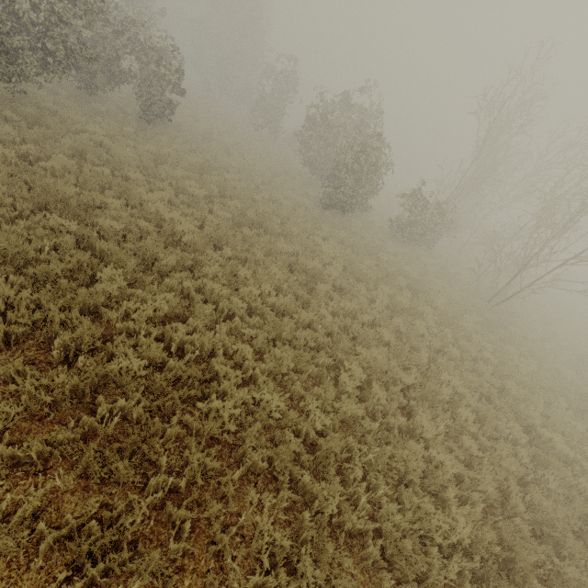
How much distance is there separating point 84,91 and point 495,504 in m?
22.1

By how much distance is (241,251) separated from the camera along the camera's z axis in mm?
9164

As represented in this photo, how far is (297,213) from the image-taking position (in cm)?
1450

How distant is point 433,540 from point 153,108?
20.4 metres

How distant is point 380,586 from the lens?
396cm

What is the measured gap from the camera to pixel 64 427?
12.3 ft

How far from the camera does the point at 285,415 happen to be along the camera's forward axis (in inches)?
204

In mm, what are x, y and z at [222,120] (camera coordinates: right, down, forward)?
(-6785, -16503, 28016)

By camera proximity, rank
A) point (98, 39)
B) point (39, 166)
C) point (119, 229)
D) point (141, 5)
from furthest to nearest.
point (141, 5), point (98, 39), point (39, 166), point (119, 229)

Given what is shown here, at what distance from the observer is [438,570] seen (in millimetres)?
4148

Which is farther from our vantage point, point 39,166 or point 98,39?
point 98,39

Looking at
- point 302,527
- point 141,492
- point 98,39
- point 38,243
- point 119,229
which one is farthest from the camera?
point 98,39

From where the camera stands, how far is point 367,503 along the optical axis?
4809 mm

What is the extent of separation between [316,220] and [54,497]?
13640mm

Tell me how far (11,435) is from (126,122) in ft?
48.1

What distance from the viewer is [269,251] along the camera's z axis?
9883mm

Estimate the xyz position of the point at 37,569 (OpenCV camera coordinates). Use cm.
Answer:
(-250, 267, 286)

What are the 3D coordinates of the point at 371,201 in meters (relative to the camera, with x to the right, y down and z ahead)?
(7.58, -9.02, 28.72)

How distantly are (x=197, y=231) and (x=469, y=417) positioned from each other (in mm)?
8348

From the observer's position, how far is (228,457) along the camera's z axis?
175 inches
